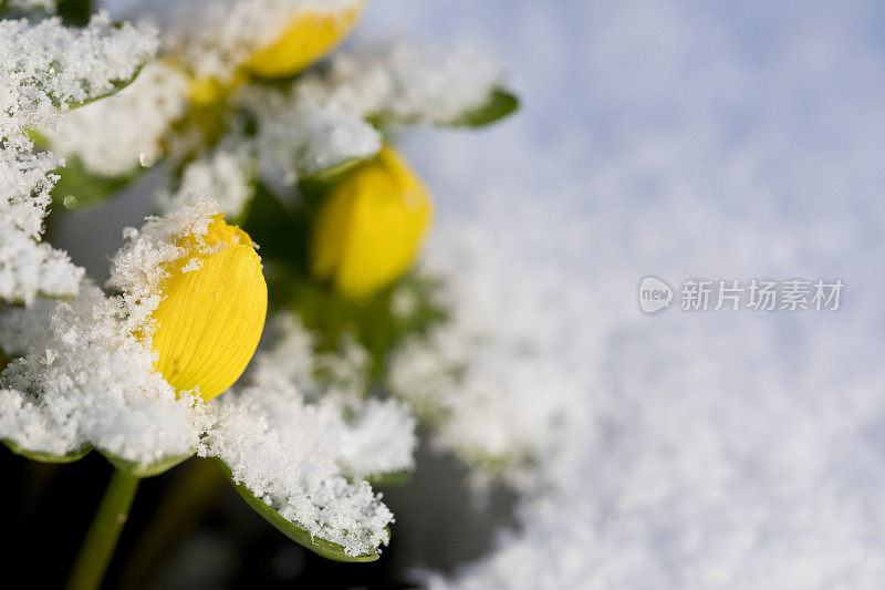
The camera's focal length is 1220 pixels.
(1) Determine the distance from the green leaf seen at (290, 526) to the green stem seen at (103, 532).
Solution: about 2.5 cm
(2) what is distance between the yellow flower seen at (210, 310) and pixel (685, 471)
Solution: about 9.0 cm
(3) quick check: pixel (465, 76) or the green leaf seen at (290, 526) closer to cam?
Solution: the green leaf seen at (290, 526)
